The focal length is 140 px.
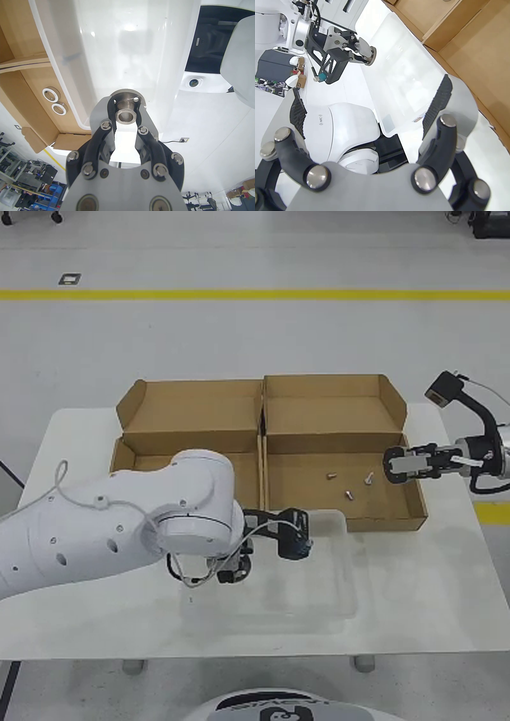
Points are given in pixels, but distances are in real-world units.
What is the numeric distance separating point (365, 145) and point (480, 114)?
0.379 meters

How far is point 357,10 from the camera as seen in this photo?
0.893m

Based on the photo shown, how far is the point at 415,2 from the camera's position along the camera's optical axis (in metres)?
0.430

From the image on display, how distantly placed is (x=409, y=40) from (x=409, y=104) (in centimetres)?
20.7

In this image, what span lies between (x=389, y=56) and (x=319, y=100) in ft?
10.551

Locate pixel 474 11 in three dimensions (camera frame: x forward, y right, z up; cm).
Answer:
(28.9, 20.7, 20.7)

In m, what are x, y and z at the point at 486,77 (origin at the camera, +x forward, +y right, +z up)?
(0.284, 0.208, 0.055)

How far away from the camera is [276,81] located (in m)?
3.762

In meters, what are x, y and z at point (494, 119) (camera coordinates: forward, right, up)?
(0.266, 0.201, -0.026)

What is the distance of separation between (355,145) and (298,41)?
0.359 metres

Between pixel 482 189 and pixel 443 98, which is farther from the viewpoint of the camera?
pixel 443 98

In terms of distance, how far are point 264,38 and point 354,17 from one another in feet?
2.798

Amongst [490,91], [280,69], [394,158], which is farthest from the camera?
[280,69]

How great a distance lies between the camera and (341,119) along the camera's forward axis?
50.1cm

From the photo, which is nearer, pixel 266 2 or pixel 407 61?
pixel 266 2

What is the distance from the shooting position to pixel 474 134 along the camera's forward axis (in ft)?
0.994

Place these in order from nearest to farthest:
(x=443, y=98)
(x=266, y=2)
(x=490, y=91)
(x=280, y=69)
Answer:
(x=443, y=98) < (x=266, y=2) < (x=490, y=91) < (x=280, y=69)

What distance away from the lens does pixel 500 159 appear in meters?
0.269

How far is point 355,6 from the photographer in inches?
33.96

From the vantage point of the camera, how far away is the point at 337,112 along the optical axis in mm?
516

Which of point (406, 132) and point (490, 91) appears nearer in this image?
point (490, 91)

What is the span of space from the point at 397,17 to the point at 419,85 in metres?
0.204

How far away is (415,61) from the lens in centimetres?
41.9
